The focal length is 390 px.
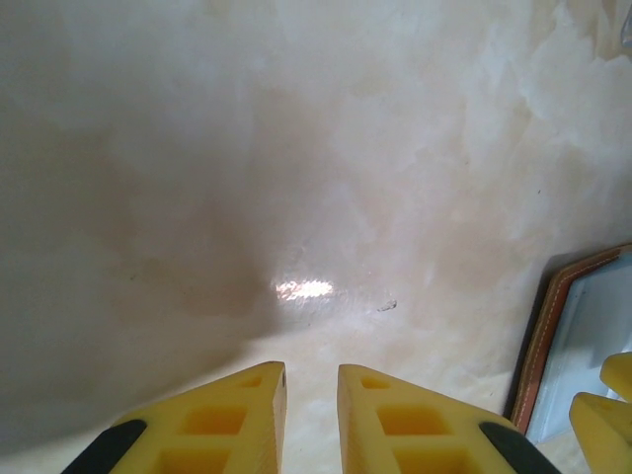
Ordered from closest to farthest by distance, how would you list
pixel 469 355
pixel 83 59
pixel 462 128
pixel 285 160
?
pixel 83 59 → pixel 285 160 → pixel 462 128 → pixel 469 355

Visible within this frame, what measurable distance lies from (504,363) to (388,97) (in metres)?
0.14

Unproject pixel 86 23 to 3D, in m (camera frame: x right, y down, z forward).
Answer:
(-0.037, -0.036, 0.063)

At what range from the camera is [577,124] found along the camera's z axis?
0.14 metres

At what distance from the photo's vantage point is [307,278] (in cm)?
10.3

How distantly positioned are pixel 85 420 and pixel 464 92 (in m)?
0.12

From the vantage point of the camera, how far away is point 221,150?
80 mm

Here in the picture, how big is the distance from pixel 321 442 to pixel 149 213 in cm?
9.6

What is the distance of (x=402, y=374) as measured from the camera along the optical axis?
5.40 inches

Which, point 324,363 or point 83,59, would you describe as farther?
point 324,363

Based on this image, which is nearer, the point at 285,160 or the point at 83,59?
the point at 83,59

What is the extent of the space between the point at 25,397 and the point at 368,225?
8.7 cm

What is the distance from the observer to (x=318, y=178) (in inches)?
3.69

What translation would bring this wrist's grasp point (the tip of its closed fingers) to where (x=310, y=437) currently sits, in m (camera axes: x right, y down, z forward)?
(0.000, 0.029, 0.031)

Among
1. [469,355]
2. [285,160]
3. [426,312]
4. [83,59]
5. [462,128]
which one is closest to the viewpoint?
[83,59]

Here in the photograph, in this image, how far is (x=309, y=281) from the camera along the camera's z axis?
10.3cm

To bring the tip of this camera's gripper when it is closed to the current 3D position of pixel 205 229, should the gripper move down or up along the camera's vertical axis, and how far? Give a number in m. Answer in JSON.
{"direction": "up", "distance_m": 0.037}

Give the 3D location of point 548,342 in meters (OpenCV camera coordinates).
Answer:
(0.106, 0.045, 0.170)

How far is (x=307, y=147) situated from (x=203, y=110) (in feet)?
0.08

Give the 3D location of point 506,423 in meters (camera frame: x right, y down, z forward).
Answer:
(0.033, 0.031, 0.064)

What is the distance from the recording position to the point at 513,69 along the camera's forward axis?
113 millimetres

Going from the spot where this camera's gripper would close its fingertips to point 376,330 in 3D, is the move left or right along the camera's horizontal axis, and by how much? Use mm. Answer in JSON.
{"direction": "right", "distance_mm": 20}

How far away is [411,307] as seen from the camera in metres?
0.13

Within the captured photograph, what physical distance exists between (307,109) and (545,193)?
0.10 metres

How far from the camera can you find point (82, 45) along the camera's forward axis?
0.06 metres

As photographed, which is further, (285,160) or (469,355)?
(469,355)

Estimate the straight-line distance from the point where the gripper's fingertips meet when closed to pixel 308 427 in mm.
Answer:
38
